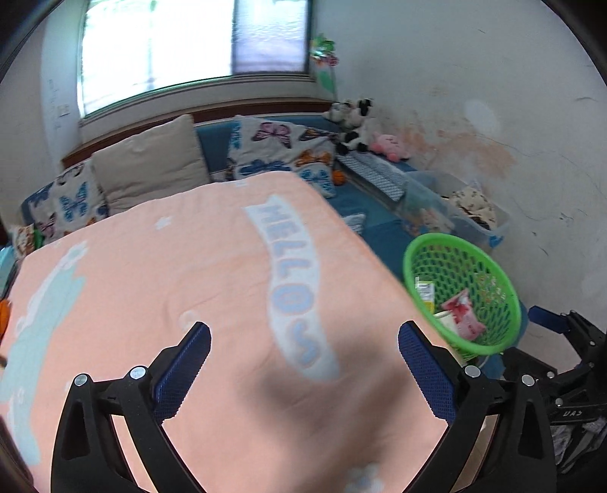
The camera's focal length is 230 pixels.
At which pixel can you see the pink wrapper, and how far away, in mm? Don't guess: give "n/a" if it isn't shown.
Answer:
x=465, y=315, 401 mm
which one closer to camera, point x=123, y=350 or point x=350, y=194? Tell me briefly.
Answer:
Point x=123, y=350 is the nearer one.
Point x=346, y=357 closer than 450 mm to the lens? Answer yes or no.
Answer:
yes
Give the pixel coordinates of a beige cushion. Don't guess: give "n/a" if it isn't shown.
Answer:
x=152, y=167
